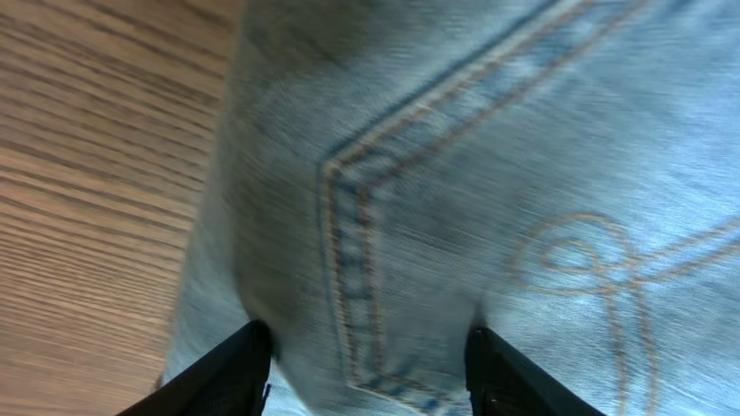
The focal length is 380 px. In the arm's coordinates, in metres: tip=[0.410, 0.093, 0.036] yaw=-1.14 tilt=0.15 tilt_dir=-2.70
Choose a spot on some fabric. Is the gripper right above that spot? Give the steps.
Fabric: at (476, 156)
Where the gripper would land: (368, 269)
Offset right in the image ~ 0.030 m
Offset up in the image ~ 0.035 m
Image right, in the arm's axes = (cos(yaw), sin(yaw)) = (cos(-1.14), sin(-1.14)) = (0.418, -0.909)
Image up, in the arm's axes = (-sin(yaw), cos(yaw)) = (0.909, 0.418)
Move = offset right * image right + offset up * image up = 0.030 * (0.418, -0.909) + 0.035 * (0.909, 0.418) = (0.044, -0.013) m
Target = tip + move = (0.410, 0.093) + (0.044, -0.013) = (0.454, 0.080) m
Length of the move = sqrt(0.044**2 + (-0.013)**2) = 0.046 m
Lined up (within 0.02 m)? 0.046 >= 0.02, so no
